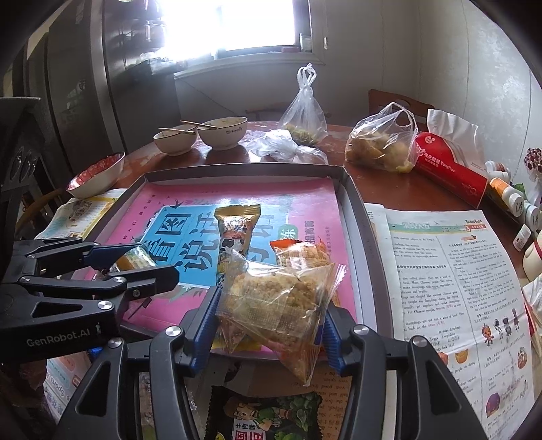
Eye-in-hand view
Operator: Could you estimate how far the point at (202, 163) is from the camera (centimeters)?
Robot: about 38.6cm
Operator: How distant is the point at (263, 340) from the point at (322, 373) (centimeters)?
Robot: about 7.4cm
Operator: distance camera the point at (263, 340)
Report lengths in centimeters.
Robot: about 8.5cm
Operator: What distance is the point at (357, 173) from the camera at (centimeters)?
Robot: about 32.5cm
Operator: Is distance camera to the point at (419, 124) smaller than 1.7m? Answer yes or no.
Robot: yes
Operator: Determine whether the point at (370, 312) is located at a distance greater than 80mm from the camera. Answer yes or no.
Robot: yes
